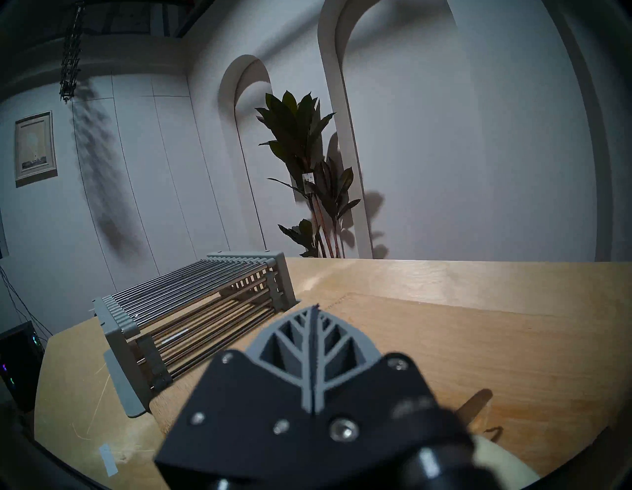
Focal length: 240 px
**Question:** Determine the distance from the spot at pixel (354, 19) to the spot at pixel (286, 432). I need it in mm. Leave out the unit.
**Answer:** 2003

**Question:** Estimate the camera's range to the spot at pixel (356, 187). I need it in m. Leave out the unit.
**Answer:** 1.651

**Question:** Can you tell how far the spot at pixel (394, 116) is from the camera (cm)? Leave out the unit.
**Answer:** 140.1

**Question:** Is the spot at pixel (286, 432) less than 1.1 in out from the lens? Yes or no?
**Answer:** no

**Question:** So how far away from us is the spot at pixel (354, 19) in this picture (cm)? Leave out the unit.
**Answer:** 132.9

